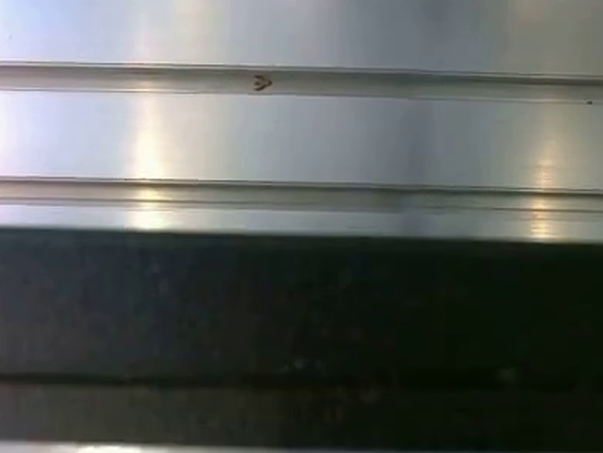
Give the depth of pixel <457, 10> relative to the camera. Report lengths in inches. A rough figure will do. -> 9
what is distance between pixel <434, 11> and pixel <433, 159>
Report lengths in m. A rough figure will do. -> 0.05
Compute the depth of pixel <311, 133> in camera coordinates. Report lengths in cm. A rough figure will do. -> 22
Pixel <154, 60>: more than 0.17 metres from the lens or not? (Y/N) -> Y.
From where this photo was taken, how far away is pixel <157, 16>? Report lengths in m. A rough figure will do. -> 0.22
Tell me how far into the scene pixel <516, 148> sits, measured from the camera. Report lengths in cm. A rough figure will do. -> 22
